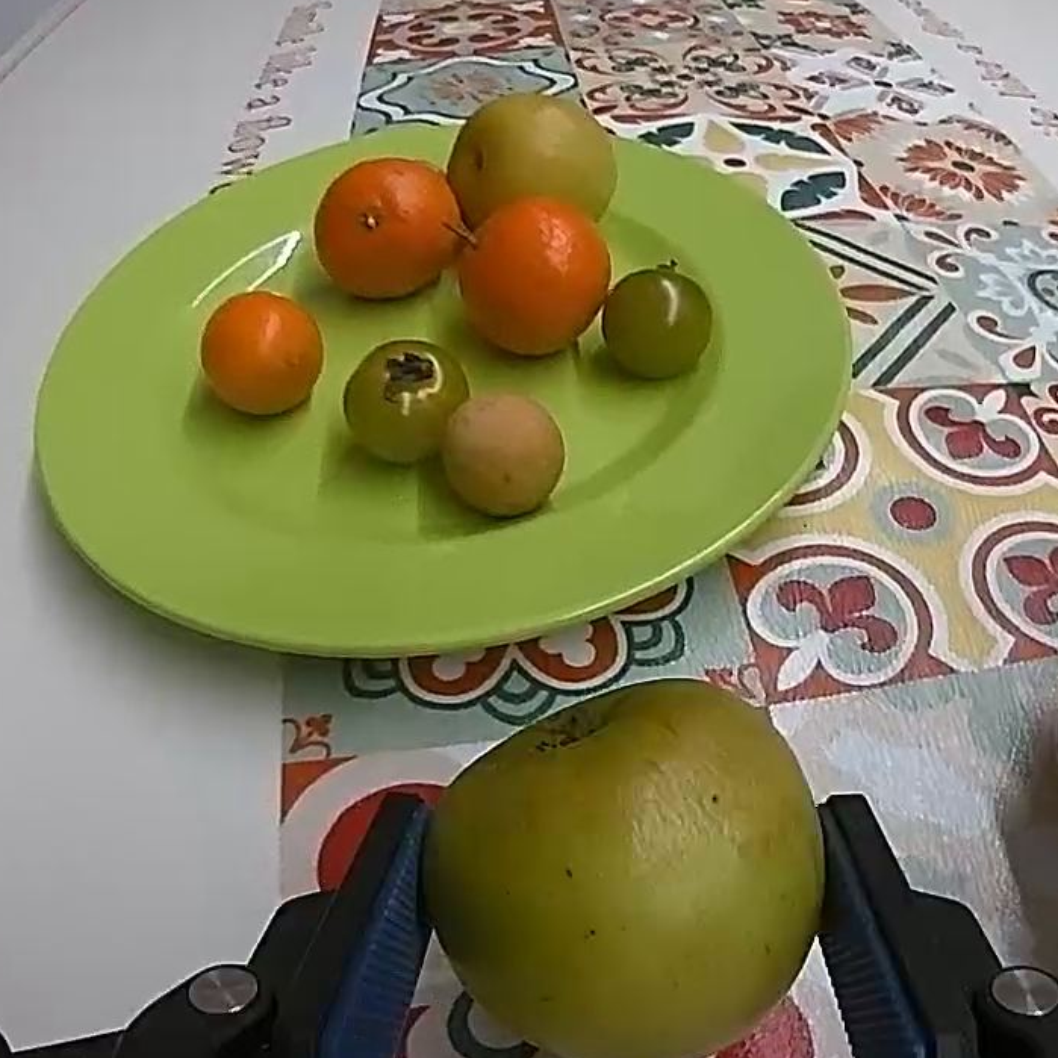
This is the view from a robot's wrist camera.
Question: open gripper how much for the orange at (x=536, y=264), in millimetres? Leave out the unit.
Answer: 36

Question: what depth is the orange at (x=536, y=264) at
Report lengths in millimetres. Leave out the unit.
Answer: 216

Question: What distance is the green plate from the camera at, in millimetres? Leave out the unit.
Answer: 196

